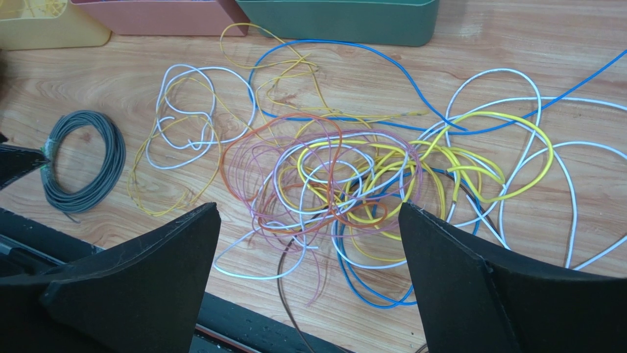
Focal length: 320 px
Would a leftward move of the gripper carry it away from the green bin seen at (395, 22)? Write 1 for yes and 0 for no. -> 1
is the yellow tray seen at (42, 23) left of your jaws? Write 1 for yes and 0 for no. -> 1
